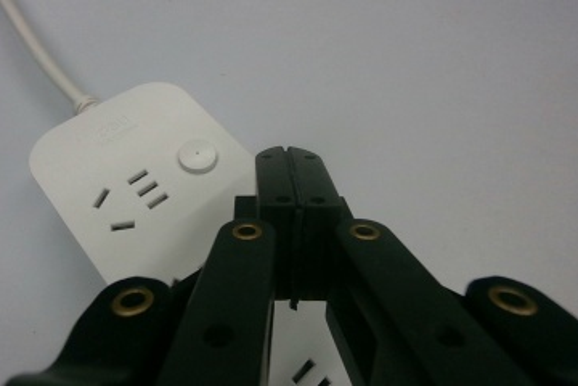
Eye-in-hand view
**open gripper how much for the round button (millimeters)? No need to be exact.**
14 millimeters

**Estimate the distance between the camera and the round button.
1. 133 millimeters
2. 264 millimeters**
1.

